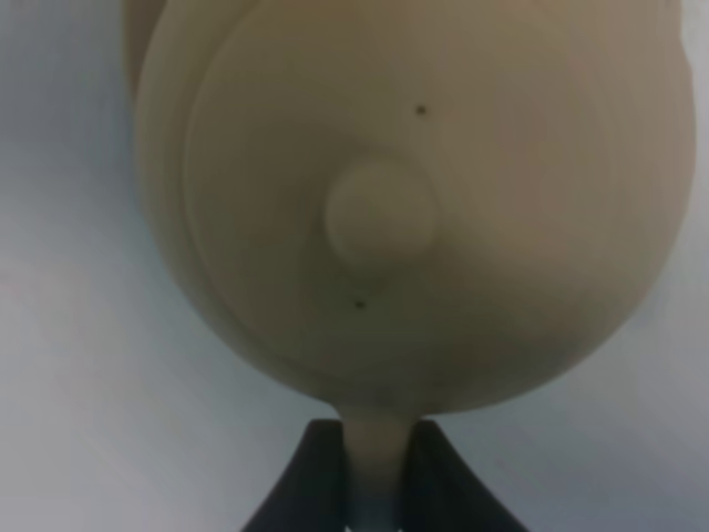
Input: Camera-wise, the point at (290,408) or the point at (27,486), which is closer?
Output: The point at (290,408)
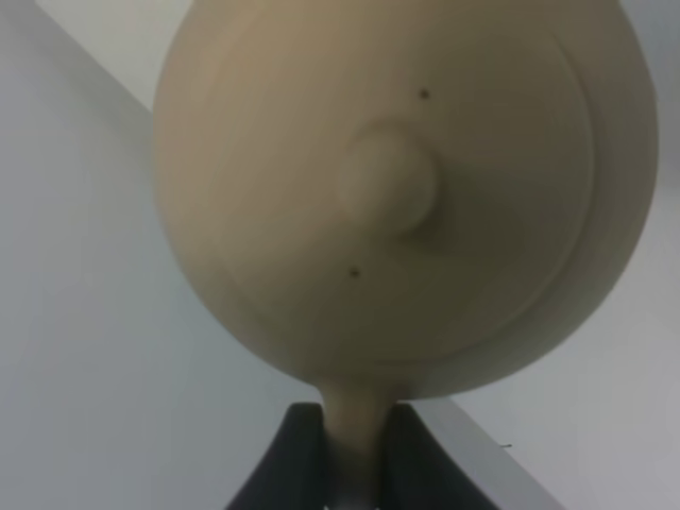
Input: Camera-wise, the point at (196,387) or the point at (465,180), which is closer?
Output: The point at (465,180)
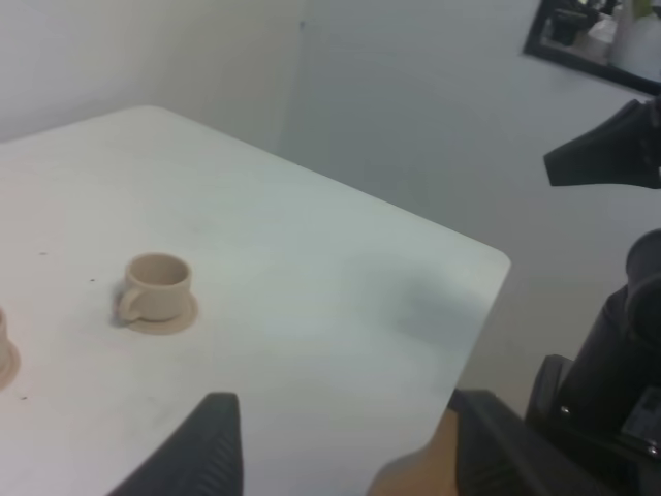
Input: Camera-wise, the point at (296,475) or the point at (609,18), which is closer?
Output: The point at (296,475)
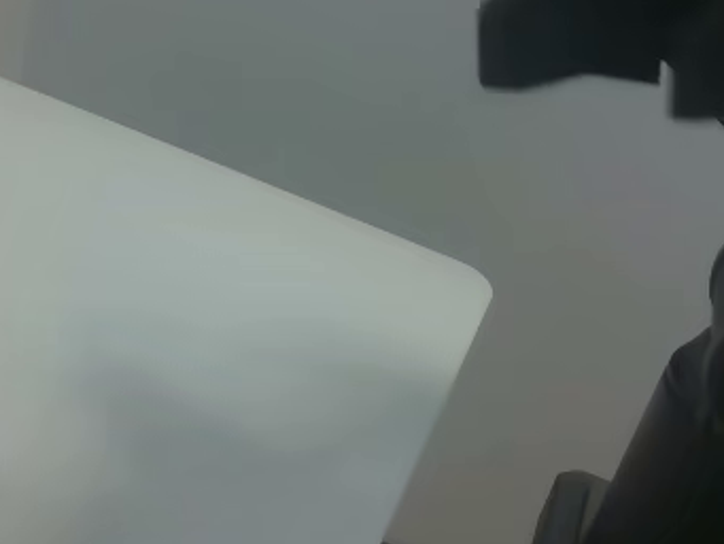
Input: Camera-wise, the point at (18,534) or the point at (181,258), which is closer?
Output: The point at (18,534)
